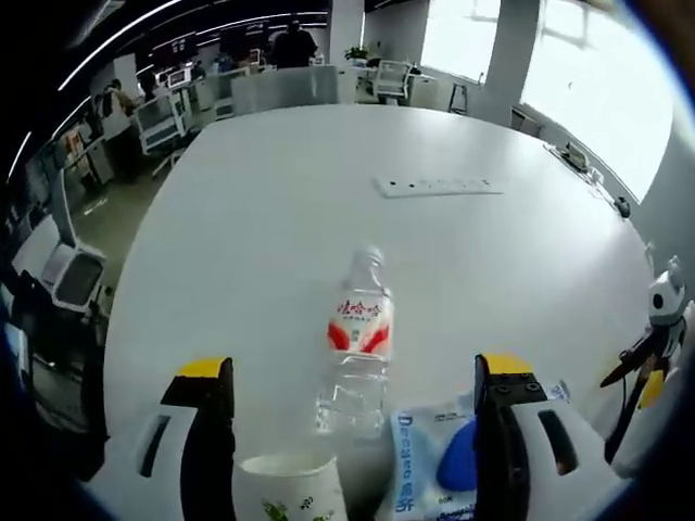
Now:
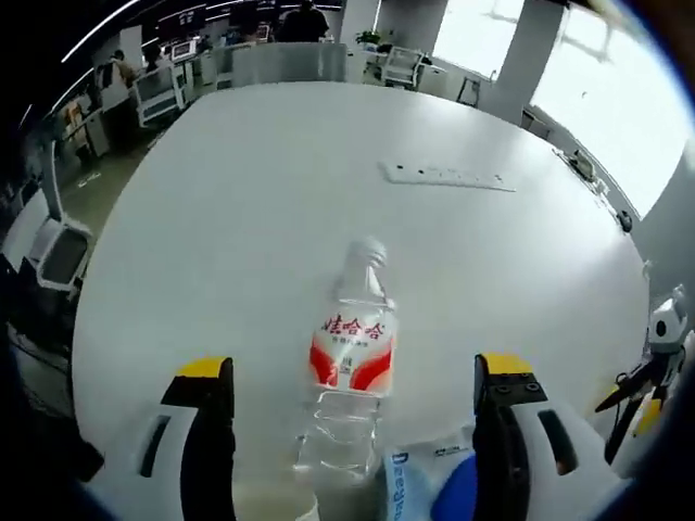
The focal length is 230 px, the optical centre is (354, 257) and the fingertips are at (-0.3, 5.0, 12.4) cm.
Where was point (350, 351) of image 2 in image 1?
[358, 325]
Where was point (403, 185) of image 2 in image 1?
[397, 199]
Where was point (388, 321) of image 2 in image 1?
[385, 304]
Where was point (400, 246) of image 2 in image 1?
[397, 254]
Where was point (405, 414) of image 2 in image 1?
[408, 386]
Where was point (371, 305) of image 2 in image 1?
[372, 293]
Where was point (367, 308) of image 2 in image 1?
[368, 295]
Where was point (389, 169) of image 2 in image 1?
[382, 186]
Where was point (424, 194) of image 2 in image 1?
[418, 206]
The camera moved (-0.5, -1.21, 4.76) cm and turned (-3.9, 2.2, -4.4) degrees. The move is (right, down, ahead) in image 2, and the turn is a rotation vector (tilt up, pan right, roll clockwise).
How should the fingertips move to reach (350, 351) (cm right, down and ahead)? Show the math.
Match in image 1: (358, 325)
Lens distortion: small
Without the rotation = (358, 325) rotated by (3.9, -2.2, 4.4) degrees = (345, 308)
Disparity in y = 308 - 351 = -43 px
Pixels from centre = 308 - 257 = 51 px
Depth = (focal length * move down - pixels from centre * move ahead) / disparity = (230 * (-1.21) - 51 * 4.76) / (-43) = (-278.3 - 242.76) / (-43) = -521.06 / (-43) = 12.1 cm
Right of the camera ≈ -0.2 cm
Down from the camera ≈ 5.2 cm
Offset = (right, down, depth) - fingertips = (-0.2, 5.2, 12.1) - (-0.3, 5.0, 12.4) = (0.1, 0.2, -0.3) cm
Between the fingers? yes
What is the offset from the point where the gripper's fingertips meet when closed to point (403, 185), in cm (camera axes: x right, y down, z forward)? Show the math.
Match in image 1: (397, 199)
Lens distortion: small
Without the rotation = (397, 199) rotated by (3.9, -2.2, 4.4) degrees = (394, 186)
Disparity in x = 394 - 403 = -9 px, too small to triangulate
Depth by eye ≈ 29.5 cm
Right of the camera ≈ 6.7 cm
Down from the camera ≈ -9.9 cm
Offset = (right, down, depth) - fingertips = (6.7, -9.9, 29.5) - (-0.3, 5.0, 12.4) = (7.0, -14.9, 17.1) cm
Between the fingers? no
